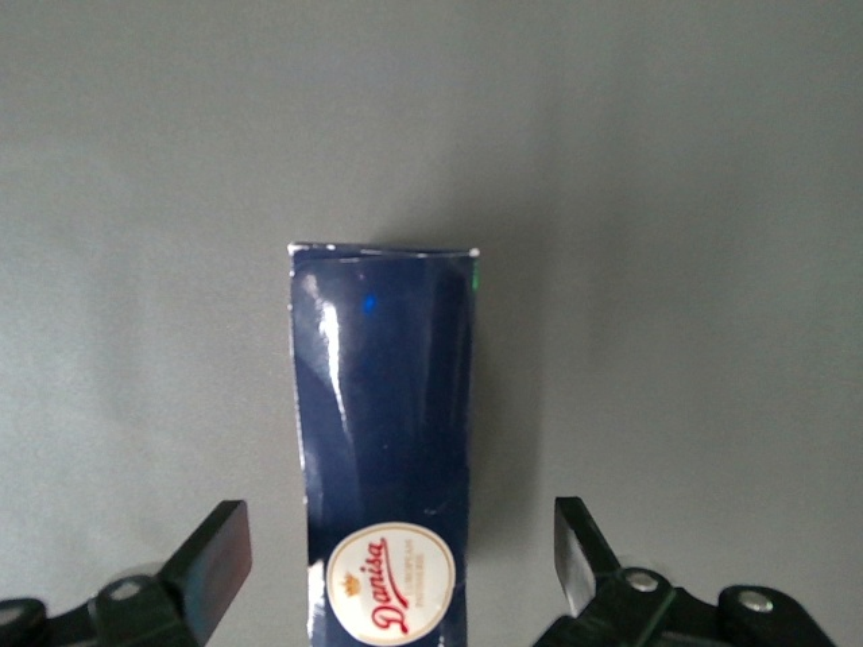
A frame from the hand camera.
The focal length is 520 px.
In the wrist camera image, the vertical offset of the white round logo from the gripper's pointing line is 2 mm down.
